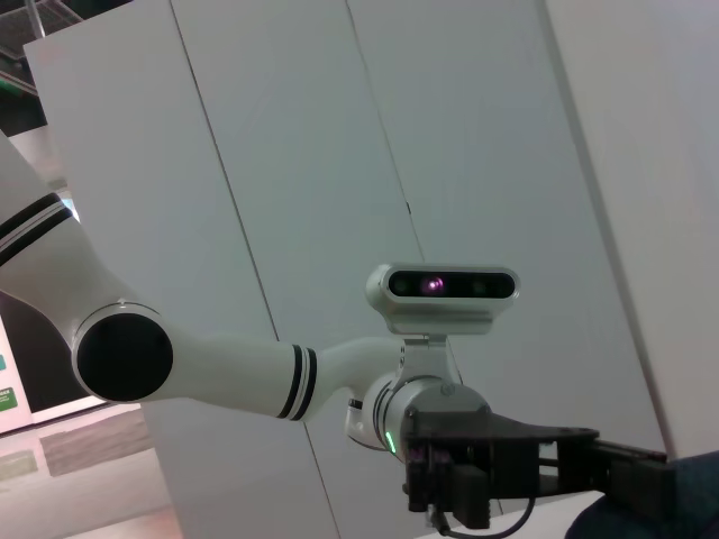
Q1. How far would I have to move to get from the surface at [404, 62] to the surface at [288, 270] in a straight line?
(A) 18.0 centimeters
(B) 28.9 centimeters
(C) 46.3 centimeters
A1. C

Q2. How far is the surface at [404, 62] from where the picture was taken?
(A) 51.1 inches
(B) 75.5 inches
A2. A

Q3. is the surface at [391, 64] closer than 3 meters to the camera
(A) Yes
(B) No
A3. A

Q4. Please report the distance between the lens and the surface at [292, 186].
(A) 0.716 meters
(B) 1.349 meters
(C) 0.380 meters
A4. B

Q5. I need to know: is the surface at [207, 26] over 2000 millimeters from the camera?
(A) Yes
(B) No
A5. B

